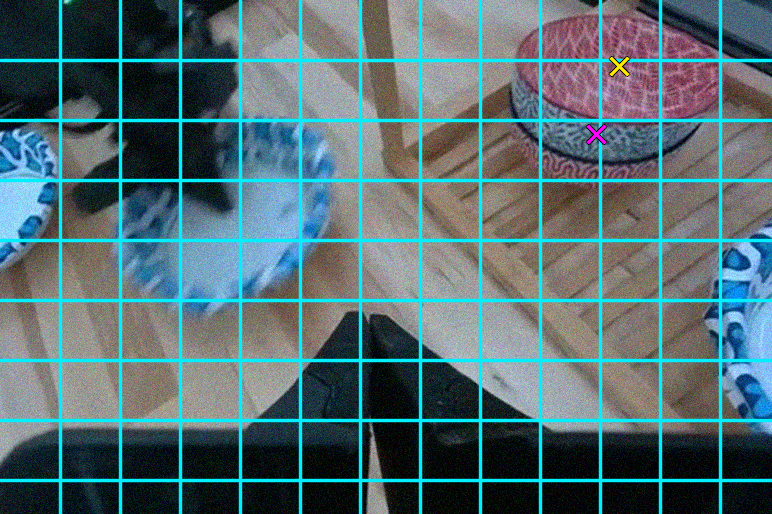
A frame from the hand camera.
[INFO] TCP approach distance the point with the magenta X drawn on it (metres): 0.20
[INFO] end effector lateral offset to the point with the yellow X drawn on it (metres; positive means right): 0.18
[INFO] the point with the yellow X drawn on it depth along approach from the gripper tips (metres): 0.24
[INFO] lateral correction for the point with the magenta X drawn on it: right
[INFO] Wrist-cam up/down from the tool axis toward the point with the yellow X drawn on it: up
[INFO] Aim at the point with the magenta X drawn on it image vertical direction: up
